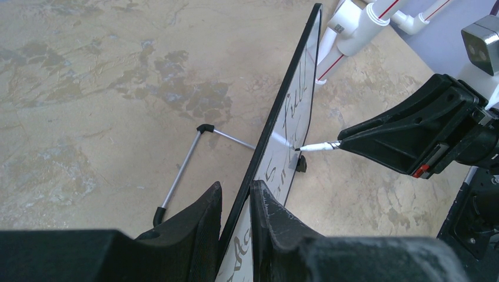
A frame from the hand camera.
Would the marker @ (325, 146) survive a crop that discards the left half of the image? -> Yes
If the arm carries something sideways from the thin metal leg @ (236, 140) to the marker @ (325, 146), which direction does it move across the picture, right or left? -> Right
